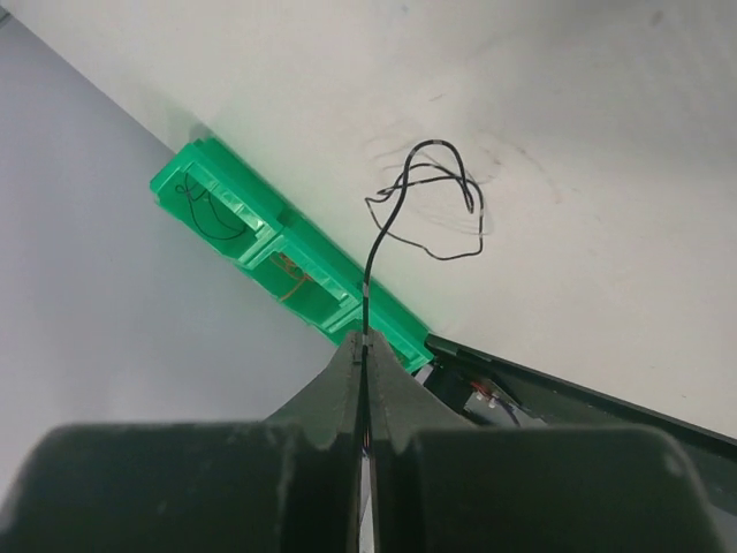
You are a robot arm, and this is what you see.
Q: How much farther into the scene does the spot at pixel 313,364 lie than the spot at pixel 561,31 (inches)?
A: 29.4 in
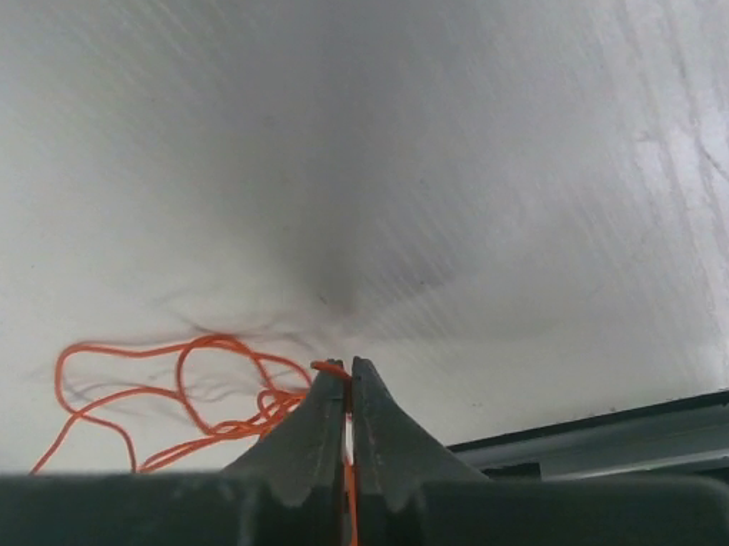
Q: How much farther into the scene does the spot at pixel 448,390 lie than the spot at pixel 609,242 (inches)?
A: 2.0 in
